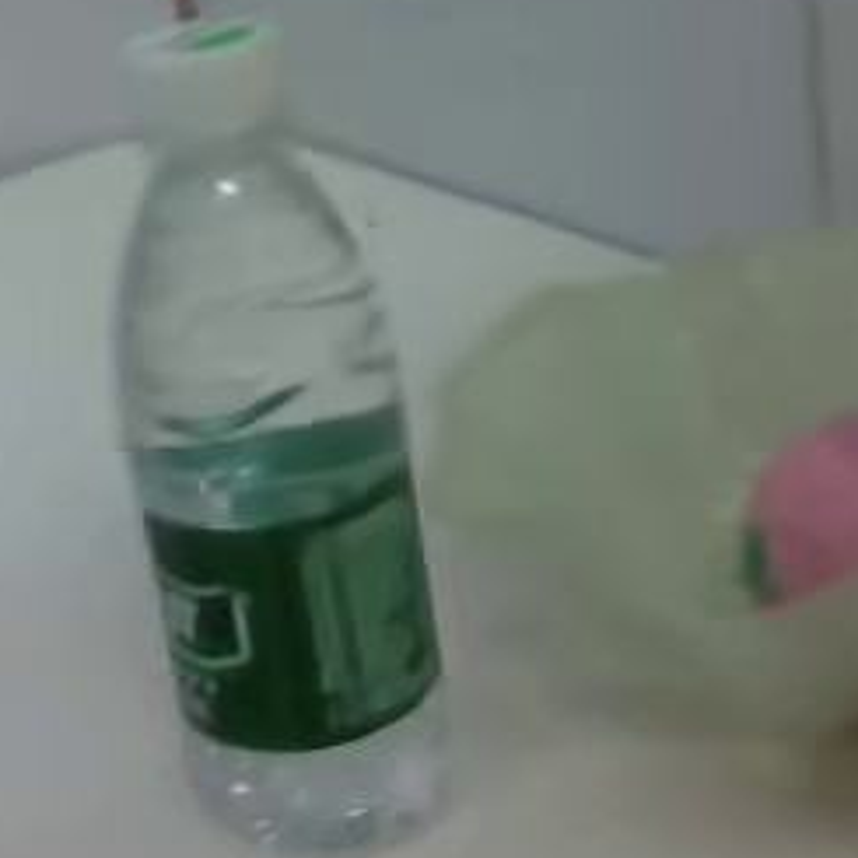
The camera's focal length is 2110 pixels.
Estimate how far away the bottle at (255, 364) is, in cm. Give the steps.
True size ≈ 18.1 cm
Edge pixels: (205, 26), (328, 854)
Size in the image = sqrt((328 - 205)^2 + (854 - 26)^2) = 837 px
Distance from the camera = focal length * true size / size in the image = 2110 * 18.1 / 837 = 45.6 cm
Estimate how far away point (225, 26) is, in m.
0.43
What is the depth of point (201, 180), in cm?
42.3
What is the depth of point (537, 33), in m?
0.76
